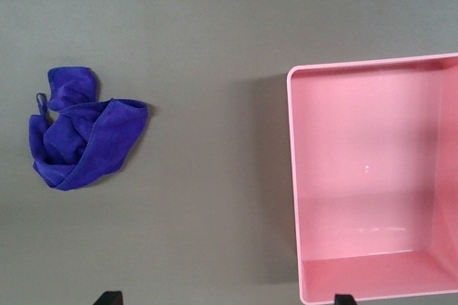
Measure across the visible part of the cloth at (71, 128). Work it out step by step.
Physical span ≈ 14.0 cm
Edges: (39, 109), (124, 160)
Span in the image = sqrt((124 - 39)^2 + (160 - 109)^2) = 99 px
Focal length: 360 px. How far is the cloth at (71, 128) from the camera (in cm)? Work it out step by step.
Distance from the camera = focal length * physical span / span in the image = 360 * 14.0 / 99 = 50.9 cm
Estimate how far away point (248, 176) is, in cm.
54.5
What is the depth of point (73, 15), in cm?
47.8
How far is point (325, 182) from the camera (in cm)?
54.6
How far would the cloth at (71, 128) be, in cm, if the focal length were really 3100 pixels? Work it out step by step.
Distance from the camera = focal length * physical span / span in the image = 3100 * 14.0 / 99 = 438.4 cm
